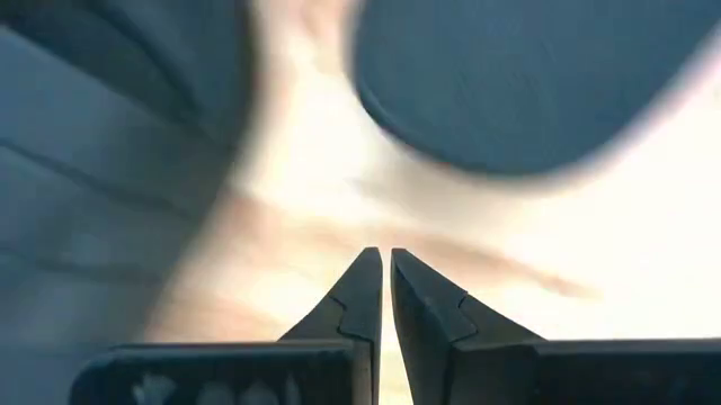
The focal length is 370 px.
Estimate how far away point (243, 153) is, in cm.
13.1
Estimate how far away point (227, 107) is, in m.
0.127
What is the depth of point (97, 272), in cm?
14.0
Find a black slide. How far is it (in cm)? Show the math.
Pixel: (504, 83)
Edges: (357, 87), (662, 87)
Size in pixels = 662 - 357 = 305 px
Actual size ≈ 8.3 cm
Distance from the camera = focal length · actual size / size in pixels = 370 · 8.3 / 305 = 10.1 cm
